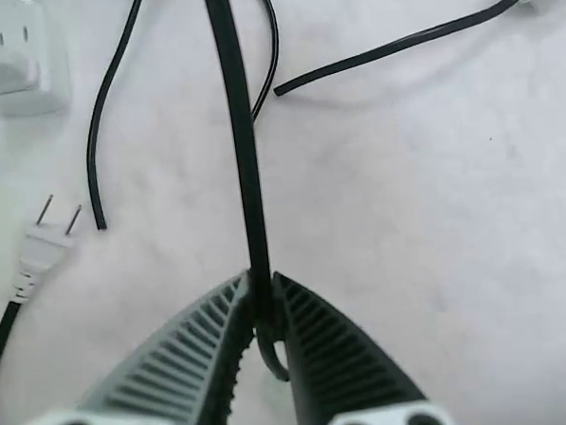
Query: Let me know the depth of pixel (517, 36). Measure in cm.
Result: 21.1
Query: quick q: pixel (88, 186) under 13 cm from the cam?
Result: No.
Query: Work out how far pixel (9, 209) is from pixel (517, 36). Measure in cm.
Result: 27.5
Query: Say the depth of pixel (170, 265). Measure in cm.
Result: 21.6
